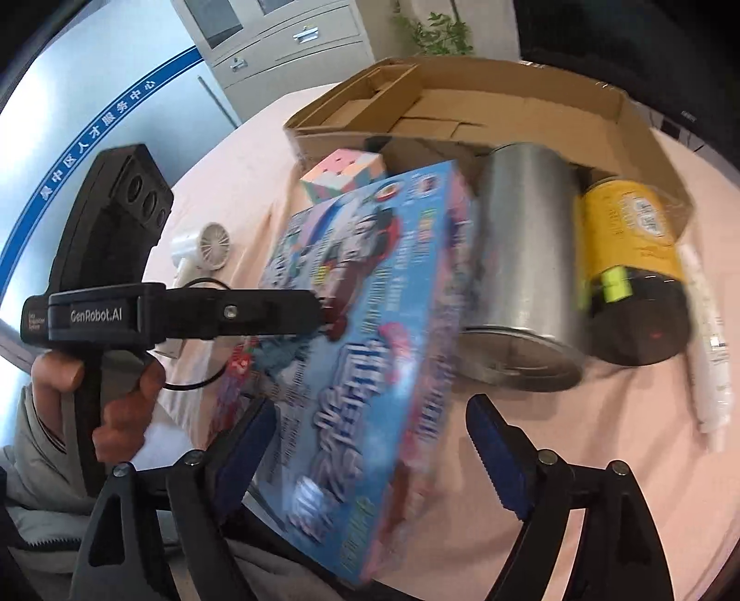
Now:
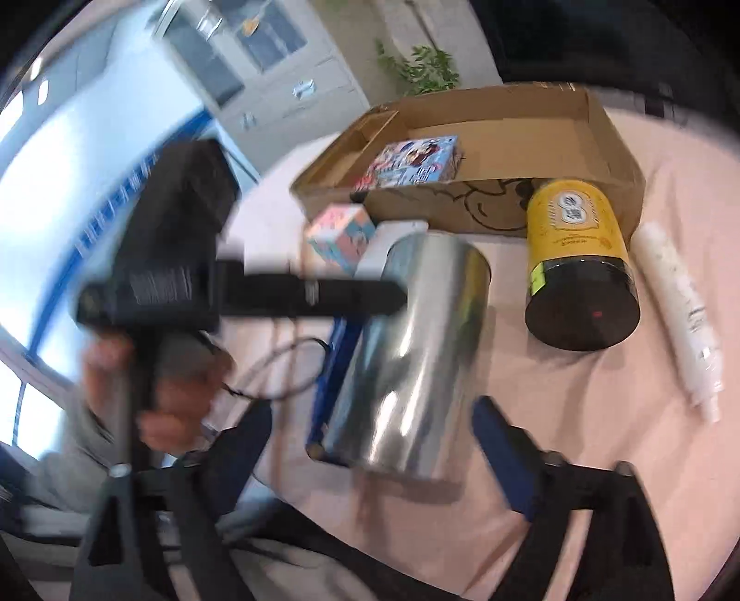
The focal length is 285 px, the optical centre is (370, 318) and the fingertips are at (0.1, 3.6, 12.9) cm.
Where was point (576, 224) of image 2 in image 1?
[655, 236]
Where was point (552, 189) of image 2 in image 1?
[620, 187]
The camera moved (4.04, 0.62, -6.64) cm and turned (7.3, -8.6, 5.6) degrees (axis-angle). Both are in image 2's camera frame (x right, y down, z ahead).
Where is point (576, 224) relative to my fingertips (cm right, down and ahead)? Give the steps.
Match in image 1: (655, 236)
Lens distortion: too large to triangulate
Depth by eye ~ 15.3 cm
Right of the camera ~ 14.4 cm
Down from the camera ~ -6.6 cm
Offset = (right, down, depth) - fingertips = (14.4, -6.6, 15.3) - (0.1, 3.6, 12.9) = (14.3, -10.2, 2.4) cm
Between the fingers? no
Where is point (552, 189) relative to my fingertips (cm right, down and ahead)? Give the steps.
Match in image 1: (620, 187)
Lens distortion: too large to triangulate
Depth by eye ~ 18.5 cm
Right of the camera ~ 15.3 cm
Down from the camera ~ -10.8 cm
Offset = (right, down, depth) - fingertips = (15.3, -10.8, 18.5) - (0.1, 3.6, 12.9) = (15.2, -14.4, 5.6) cm
Between the fingers? no
